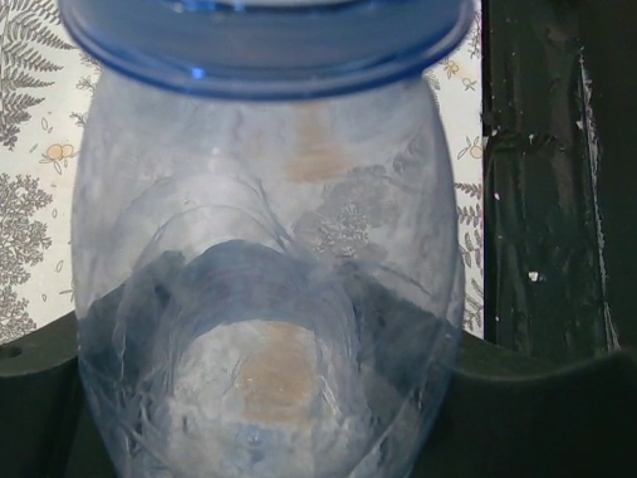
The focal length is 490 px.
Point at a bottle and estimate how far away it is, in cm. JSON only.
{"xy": [313, 193], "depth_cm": 29.2}
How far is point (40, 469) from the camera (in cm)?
6.1
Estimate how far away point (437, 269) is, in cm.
28.7
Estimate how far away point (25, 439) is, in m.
0.055
